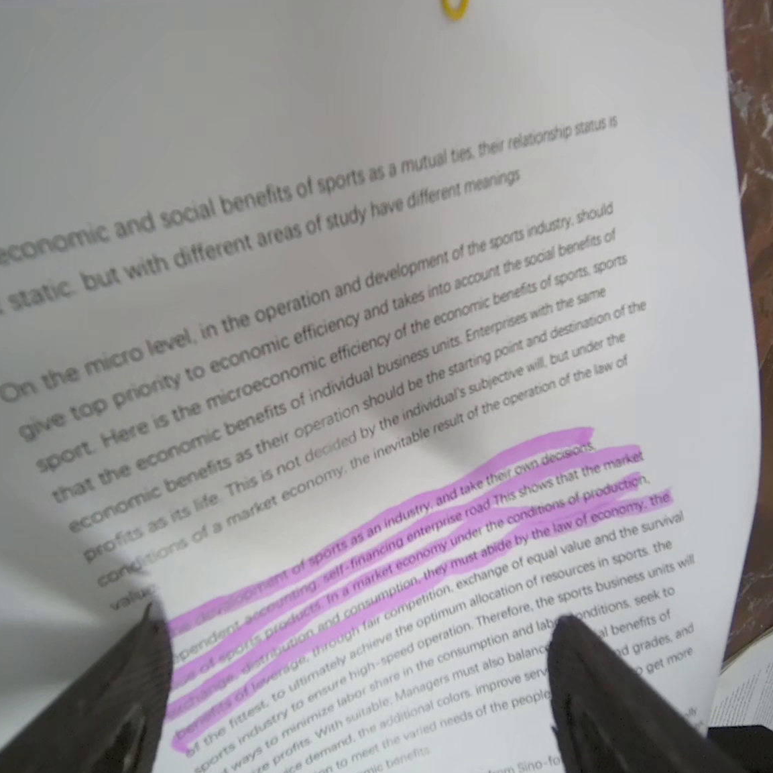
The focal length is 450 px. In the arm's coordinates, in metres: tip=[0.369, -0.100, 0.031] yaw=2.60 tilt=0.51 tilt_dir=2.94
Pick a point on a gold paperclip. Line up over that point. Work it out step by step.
Gold paperclip: pixel (452, 15)
Spot straight below the gripper: (315, 579)
Gap right in the picture: about 0.032 m
Gap up in the picture: about 0.116 m
Picture right, in the arm's axes = (cos(yaw), sin(yaw)) = (cos(2.60), sin(2.60)) = (-0.857, 0.516)
Picture up, in the arm's axes = (-sin(yaw), cos(yaw)) = (-0.516, -0.857)
Move = gap right * picture right + gap up * picture up = 0.032 * (-0.857, 0.516) + 0.116 * (-0.516, -0.857) = (-0.087, -0.083) m
Target = tip + move = (0.369, -0.100) + (-0.087, -0.083) = (0.282, -0.183) m
Length of the move = sqrt((-0.087)^2 + (-0.083)^2) = 0.120 m
Lined up to begin with (within 0.02 m)? 0.120 >= 0.02, so no
